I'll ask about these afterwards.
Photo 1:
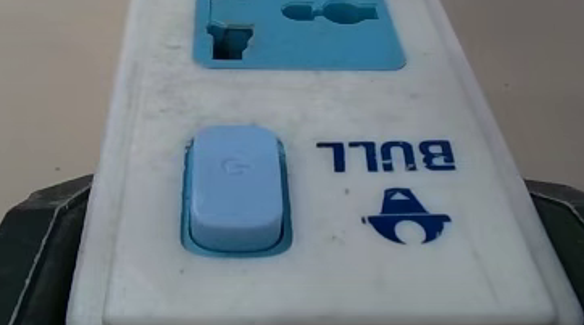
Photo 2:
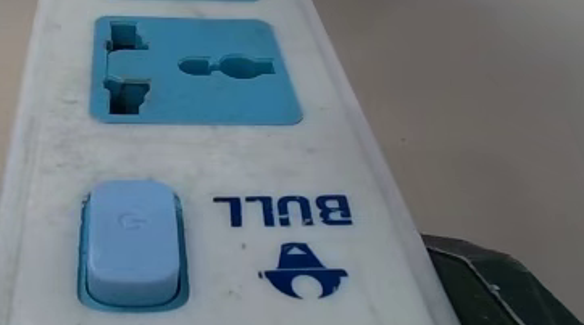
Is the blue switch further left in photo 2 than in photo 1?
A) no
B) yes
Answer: B
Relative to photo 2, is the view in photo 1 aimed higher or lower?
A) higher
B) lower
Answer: B
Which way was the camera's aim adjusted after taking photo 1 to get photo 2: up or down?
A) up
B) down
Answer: A
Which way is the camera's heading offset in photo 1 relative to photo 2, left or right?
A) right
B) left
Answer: B
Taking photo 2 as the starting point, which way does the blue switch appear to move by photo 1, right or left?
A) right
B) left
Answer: A
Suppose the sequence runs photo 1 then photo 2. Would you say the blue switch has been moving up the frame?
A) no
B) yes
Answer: A
